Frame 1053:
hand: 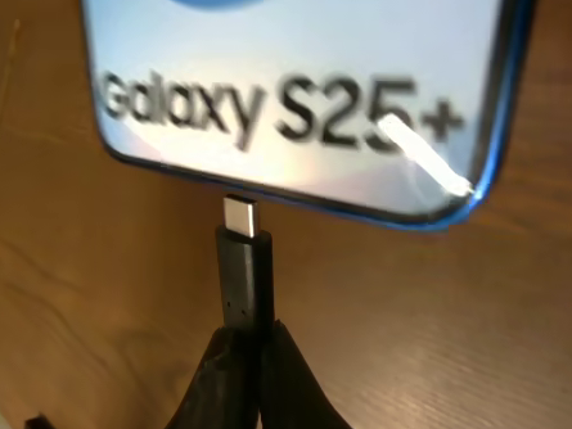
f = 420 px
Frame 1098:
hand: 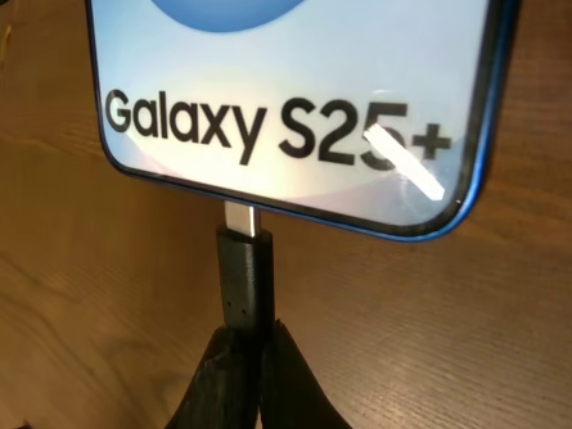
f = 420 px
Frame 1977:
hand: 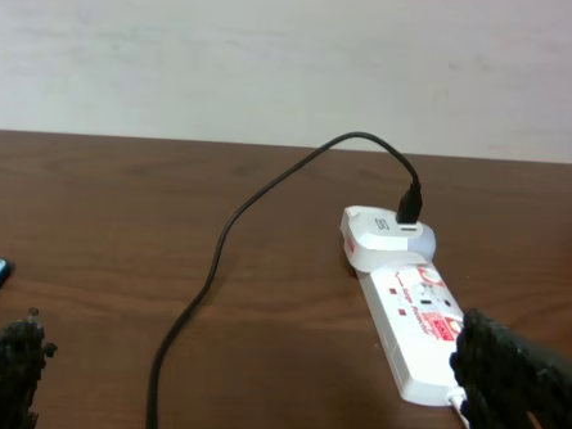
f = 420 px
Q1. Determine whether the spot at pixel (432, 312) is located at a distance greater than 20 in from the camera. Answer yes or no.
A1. No

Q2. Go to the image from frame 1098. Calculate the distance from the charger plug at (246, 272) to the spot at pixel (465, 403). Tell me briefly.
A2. That's roughly 9.9 in.

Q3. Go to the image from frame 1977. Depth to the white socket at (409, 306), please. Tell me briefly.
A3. 12.5 in, roughly.

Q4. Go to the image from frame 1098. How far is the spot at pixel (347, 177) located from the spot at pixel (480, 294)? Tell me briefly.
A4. Estimated: 9.7 in.

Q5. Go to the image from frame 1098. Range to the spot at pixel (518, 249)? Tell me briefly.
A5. That's 10.7 in.

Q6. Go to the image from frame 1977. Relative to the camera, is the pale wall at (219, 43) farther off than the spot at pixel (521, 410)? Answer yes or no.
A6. Yes

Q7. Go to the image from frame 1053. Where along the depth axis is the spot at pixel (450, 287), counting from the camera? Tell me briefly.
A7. The spot at pixel (450, 287) sits about 11.2 in away.

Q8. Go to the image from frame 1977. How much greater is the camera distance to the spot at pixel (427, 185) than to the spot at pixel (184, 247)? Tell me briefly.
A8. My estimate is 6.3 in.

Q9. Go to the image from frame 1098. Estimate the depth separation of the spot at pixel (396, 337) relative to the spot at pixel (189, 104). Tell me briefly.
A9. My estimate is 8.9 in.

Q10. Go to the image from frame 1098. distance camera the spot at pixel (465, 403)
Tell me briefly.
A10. 10.9 in, roughly.

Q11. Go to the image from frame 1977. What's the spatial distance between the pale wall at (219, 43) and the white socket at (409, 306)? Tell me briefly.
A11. Just about 15.8 in.

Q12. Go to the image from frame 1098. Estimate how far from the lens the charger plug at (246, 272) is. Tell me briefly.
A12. Somewhere near 3.3 in.

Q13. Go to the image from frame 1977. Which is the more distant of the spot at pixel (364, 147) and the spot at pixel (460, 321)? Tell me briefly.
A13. The spot at pixel (364, 147) sits farther back.

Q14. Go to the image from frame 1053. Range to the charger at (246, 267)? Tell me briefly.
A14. Its depth is about 3.4 in.

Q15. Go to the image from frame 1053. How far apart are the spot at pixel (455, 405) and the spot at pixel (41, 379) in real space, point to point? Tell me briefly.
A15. ~21.5 in

